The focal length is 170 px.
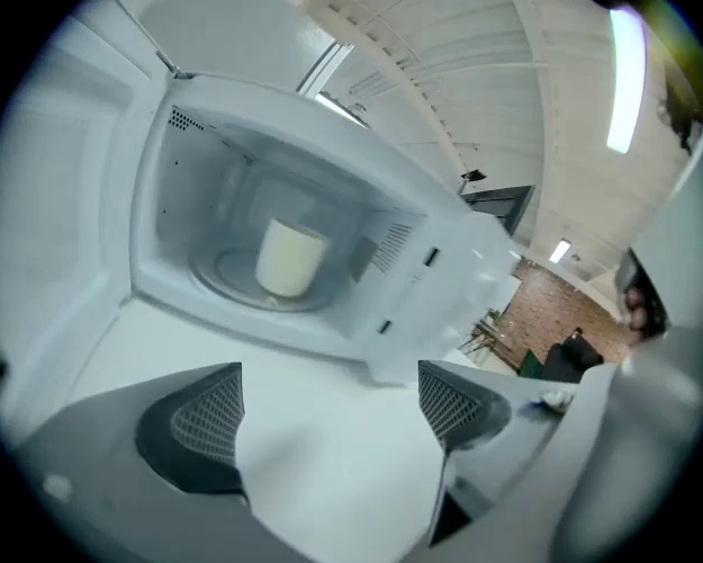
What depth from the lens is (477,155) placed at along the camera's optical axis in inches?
79.21

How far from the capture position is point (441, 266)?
17.7 cm

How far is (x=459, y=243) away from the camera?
16.6 cm

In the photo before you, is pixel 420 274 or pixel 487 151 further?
pixel 487 151

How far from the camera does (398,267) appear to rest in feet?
0.61

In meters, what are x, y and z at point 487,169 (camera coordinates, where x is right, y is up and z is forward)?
(2.378, 1.947, 2.143)

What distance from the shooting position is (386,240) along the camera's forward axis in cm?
24.0

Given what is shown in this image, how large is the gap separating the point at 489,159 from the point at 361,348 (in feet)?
11.29

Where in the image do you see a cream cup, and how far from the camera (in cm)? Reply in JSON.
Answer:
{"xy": [290, 258], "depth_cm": 21.8}

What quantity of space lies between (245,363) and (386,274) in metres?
0.20

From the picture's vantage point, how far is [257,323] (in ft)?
0.60

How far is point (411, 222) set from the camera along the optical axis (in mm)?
192

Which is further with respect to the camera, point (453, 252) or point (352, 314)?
point (352, 314)

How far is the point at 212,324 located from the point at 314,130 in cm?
24.3

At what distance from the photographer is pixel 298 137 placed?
0.11 metres

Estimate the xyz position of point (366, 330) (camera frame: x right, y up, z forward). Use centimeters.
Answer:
(1.9, -6.3, 21.4)

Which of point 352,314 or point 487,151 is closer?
point 352,314

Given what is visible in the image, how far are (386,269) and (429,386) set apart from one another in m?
0.15
